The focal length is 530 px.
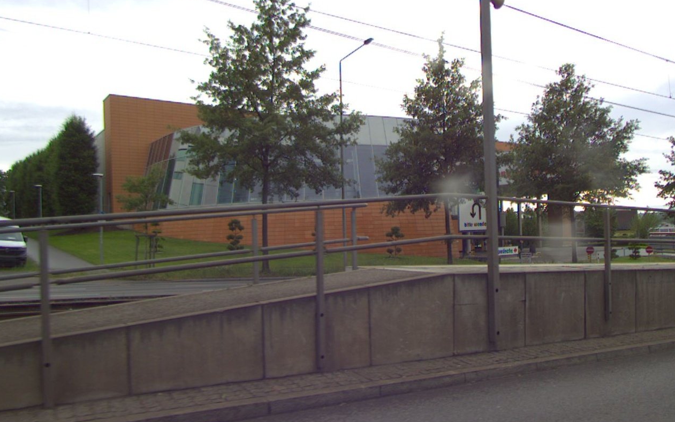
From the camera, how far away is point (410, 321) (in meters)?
5.83

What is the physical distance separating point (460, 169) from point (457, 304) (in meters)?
24.9

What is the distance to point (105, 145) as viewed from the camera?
54396mm

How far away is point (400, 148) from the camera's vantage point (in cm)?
3281

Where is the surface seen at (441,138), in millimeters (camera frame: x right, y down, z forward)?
(6005, -4009, 30462)

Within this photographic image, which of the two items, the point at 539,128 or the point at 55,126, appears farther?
the point at 55,126

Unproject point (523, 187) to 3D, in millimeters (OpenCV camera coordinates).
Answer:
(13517, -1661, 38036)

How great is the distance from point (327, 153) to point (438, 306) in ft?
66.9

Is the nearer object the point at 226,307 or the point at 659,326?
the point at 226,307

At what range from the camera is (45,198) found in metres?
62.3

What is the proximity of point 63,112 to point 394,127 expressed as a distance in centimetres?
3680

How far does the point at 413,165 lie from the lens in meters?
31.2

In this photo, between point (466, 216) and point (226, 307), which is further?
point (466, 216)

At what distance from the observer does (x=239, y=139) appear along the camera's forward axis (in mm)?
23524

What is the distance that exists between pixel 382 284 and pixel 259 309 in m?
1.42

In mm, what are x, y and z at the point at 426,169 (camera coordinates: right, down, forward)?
(5751, -2548, 33921)

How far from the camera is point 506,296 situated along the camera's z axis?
6576 millimetres

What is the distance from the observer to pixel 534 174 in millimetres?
36892

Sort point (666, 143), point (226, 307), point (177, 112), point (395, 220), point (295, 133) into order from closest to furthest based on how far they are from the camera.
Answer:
point (226, 307), point (295, 133), point (395, 220), point (666, 143), point (177, 112)

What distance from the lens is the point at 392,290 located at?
18.7ft

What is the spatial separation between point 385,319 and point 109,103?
178 ft

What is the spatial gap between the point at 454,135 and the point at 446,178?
118 inches

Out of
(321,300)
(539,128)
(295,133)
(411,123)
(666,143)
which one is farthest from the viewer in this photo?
(666,143)
